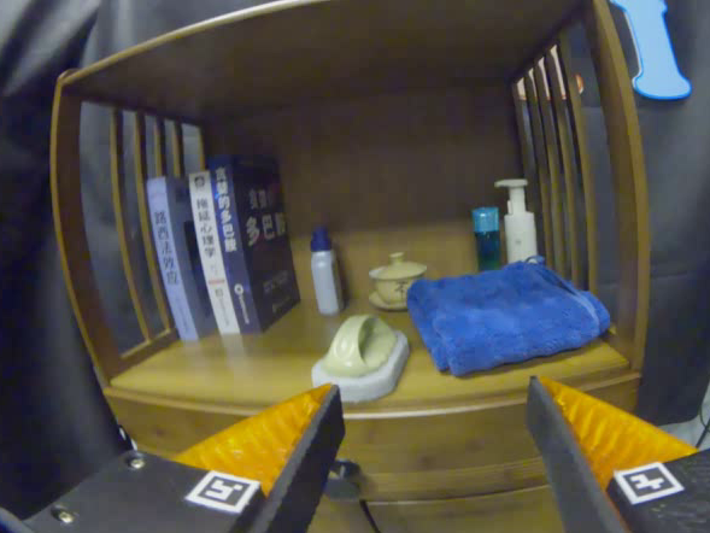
* **the spot at (510, 501) depth value:** 298 mm
* **the folded blue towel z distance from camera:** 326 mm
* **pump bottle visible:** True
* **depth reading for the wooden cabinet at (620, 185):** 254 mm
* **Euclidean the spot at (388, 198)–the spot at (526, 179):** 219 mm
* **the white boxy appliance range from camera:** Not in the image
